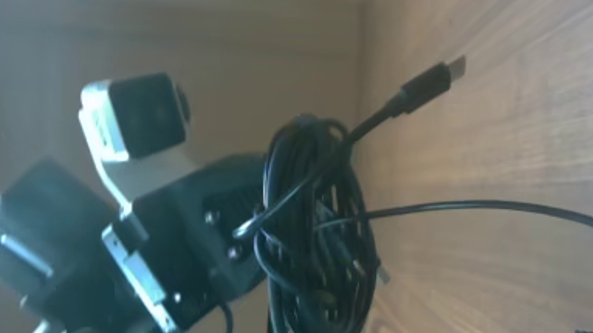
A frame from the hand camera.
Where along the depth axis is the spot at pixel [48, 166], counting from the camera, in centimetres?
I'd say 31.5 cm.

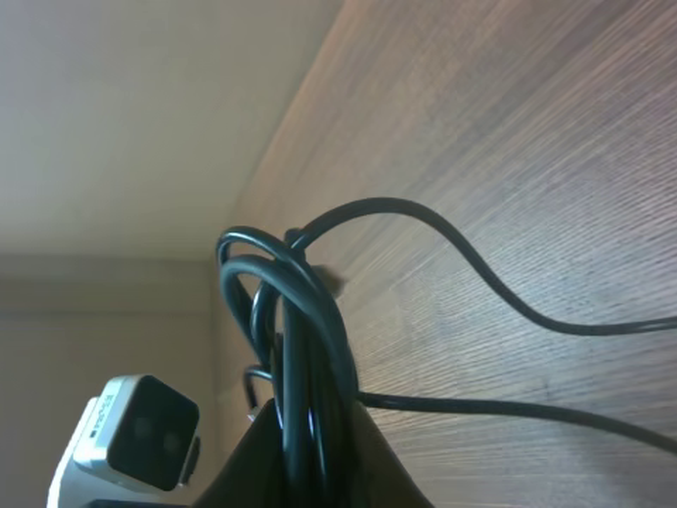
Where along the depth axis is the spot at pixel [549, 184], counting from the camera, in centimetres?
I'd say 23.7 cm.

